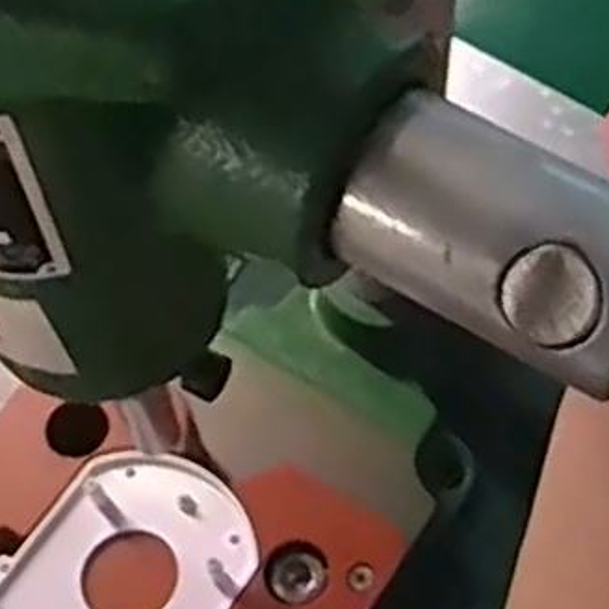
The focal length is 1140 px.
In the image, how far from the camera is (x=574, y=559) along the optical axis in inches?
11.26

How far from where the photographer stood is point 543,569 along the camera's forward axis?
0.960 ft

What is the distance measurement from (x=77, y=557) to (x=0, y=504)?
26mm

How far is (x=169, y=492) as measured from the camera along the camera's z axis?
31.8cm

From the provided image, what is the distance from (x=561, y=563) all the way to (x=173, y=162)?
0.181 m

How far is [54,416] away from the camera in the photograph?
328 millimetres

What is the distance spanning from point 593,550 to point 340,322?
13.5 centimetres

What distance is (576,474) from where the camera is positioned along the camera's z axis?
0.294 m

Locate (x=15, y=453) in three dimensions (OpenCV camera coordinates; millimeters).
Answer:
(-81, 42, 324)

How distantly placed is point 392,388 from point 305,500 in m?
0.069

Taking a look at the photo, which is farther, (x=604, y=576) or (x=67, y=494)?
(x=67, y=494)

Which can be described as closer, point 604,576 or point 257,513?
point 604,576

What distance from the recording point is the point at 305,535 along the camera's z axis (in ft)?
1.025

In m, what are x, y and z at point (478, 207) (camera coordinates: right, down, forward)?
(0.022, -0.013, 0.145)

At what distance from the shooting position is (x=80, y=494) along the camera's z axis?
12.62 inches

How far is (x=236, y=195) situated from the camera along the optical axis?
0.155 metres

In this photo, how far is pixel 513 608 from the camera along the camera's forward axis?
0.296 meters

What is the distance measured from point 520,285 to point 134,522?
19.9 cm

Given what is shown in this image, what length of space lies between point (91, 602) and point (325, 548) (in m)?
0.064

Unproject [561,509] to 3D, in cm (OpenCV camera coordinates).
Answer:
(6.8, 5.4, 29.4)
